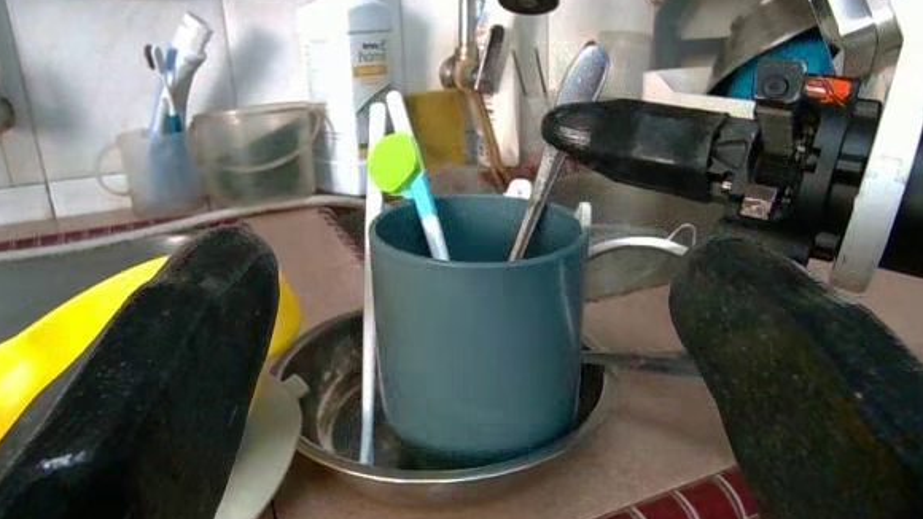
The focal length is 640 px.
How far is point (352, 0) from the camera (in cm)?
60.9
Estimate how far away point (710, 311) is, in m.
0.09
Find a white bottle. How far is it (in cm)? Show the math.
Location: (347, 40)
Edges: (307, 82), (391, 74)
Size in the image = √((391 - 307)² + (82 - 74)²) = 84 px
Physical size ≈ 8.4 cm
Depth = focal length · physical size / size in the image = 640 · 8.4 / 84 = 64.0 cm
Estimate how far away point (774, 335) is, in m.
0.08
